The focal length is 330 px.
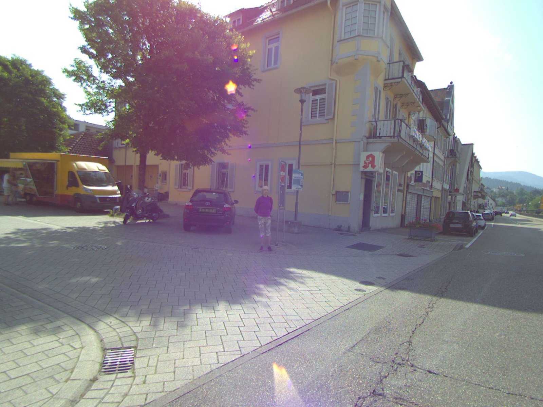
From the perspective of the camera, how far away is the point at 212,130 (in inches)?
575

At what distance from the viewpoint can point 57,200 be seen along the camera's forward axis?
16.1m

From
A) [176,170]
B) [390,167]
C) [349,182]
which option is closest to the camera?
[349,182]

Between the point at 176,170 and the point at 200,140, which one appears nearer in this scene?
the point at 200,140

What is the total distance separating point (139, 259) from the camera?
22.9 ft

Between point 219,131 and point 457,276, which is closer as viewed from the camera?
point 457,276

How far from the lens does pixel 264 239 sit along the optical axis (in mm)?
9586

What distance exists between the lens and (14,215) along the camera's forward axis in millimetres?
12538

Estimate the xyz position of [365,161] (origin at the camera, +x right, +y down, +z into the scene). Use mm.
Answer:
(4029, -1731, 14531)

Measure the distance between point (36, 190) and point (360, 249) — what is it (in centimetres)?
1659

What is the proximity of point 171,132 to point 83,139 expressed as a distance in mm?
22166

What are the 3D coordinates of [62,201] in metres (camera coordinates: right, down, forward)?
(-10.42, -0.11, 16.26)

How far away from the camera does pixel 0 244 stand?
7694 millimetres

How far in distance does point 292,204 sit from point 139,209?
7521mm

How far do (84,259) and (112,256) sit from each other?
55 centimetres

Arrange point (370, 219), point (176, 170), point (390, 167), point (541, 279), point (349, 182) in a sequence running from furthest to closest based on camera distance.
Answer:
point (176, 170)
point (390, 167)
point (370, 219)
point (349, 182)
point (541, 279)

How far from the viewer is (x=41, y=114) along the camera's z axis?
23365 millimetres

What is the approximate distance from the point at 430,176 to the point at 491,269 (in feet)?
88.4

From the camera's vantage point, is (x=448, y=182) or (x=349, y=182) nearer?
(x=349, y=182)

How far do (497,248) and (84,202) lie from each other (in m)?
17.3

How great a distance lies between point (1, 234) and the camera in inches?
346

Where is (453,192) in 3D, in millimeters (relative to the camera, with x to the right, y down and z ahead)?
(29232, -1789, 55159)

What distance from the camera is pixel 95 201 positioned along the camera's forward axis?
50.8 feet
